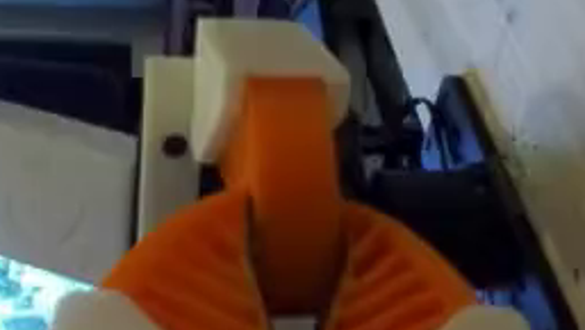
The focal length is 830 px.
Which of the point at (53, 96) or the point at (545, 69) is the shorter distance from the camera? the point at (53, 96)
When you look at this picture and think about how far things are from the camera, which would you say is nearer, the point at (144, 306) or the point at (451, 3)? the point at (144, 306)
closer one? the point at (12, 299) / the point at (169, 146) the point at (169, 146)
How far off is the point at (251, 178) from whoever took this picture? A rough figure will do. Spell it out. nineteen centimetres
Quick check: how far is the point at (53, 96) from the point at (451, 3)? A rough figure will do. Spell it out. twenty-nine centimetres
